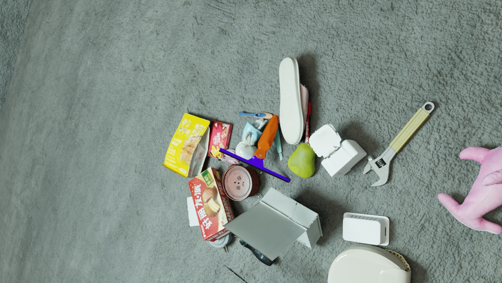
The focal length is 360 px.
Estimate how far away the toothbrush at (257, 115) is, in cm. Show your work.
Edge pixels: (239, 114), (272, 115)
True size parallel to the image plane ≈ 11.6 cm
Size in the image = sqrt((272 - 239)^2 + (115 - 114)^2) = 33 px
Distance from the camera = focal length * true size / size in the image = 360 * 11.6 / 33 = 126.5 cm
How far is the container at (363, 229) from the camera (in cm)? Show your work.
Edge pixels: (342, 226), (389, 231)
True size parallel to the image plane ≈ 13.3 cm
Size in the image = sqrt((389 - 342)^2 + (231 - 226)^2) = 47 px
Distance from the camera = focal length * true size / size in the image = 360 * 13.3 / 47 = 101.9 cm
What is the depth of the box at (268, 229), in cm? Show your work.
Edge pixels: (263, 195), (313, 246)
True size parallel to the image plane ≈ 19.6 cm
Size in the image = sqrt((313 - 263)^2 + (246 - 195)^2) = 71 px
Distance from the camera = focal length * true size / size in the image = 360 * 19.6 / 71 = 99.4 cm
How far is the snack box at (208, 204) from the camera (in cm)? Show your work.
Edge pixels: (202, 172), (221, 237)
True size parallel to the image plane ≈ 23.9 cm
Size in the image = sqrt((221 - 202)^2 + (237 - 172)^2) = 68 px
Distance from the camera = focal length * true size / size in the image = 360 * 23.9 / 68 = 126.5 cm
